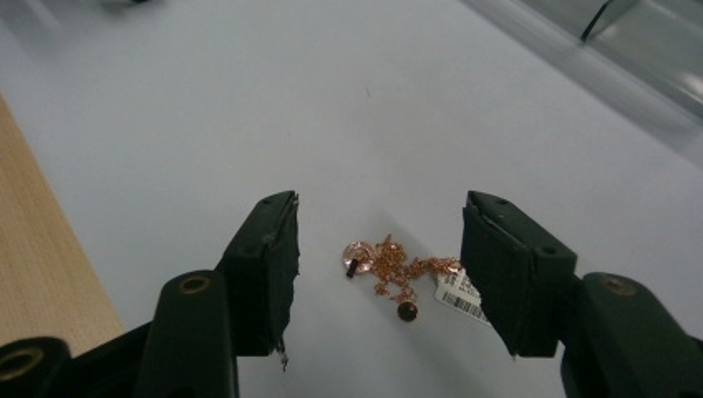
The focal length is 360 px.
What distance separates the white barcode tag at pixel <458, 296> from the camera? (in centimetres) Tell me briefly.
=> 13.2 centimeters, roughly.
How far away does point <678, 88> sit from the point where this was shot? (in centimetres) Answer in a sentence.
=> It's 15.6 centimeters away.
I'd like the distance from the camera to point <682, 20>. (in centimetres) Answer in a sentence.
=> Point <682, 20> sits about 16.9 centimeters away.
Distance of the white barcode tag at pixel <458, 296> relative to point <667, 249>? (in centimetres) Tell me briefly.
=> Approximately 8.1 centimeters.
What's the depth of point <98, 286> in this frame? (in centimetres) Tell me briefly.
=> 14.7 centimeters.
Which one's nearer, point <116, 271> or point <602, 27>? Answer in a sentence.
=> That's point <116, 271>.
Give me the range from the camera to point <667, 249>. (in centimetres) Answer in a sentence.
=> It's roughly 13.4 centimeters from the lens.
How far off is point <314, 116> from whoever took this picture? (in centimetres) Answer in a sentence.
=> Its depth is about 16.3 centimeters.
